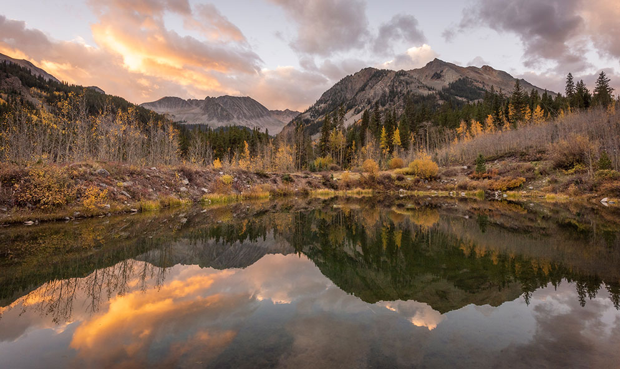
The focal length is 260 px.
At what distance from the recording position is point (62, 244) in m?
8.29

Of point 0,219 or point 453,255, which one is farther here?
point 0,219

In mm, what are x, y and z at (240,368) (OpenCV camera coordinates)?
(-731, 1934, 2709)

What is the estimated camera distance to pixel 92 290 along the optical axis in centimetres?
512

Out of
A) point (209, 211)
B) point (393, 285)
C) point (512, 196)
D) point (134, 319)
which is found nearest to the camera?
point (134, 319)

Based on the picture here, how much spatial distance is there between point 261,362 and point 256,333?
72cm

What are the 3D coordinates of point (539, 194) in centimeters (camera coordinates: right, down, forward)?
(2557, 111, 2875)

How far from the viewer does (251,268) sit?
6812 mm

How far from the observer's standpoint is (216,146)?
79.8 m

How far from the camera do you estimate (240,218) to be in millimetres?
15648

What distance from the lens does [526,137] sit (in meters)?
46.0

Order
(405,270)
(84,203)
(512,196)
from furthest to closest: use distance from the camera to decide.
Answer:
(512,196) > (84,203) > (405,270)

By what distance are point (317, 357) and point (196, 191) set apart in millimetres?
24002

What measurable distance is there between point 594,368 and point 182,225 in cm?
1332

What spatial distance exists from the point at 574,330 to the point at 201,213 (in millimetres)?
17479

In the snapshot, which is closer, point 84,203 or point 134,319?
point 134,319

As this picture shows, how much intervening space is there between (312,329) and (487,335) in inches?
92.4

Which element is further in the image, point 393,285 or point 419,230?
point 419,230

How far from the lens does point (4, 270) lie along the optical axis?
598cm

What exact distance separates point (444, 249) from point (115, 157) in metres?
39.1

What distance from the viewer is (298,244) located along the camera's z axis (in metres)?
9.54

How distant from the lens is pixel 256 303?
4.58 metres

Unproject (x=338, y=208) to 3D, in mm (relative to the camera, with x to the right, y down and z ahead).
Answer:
(2359, 1970, 21422)
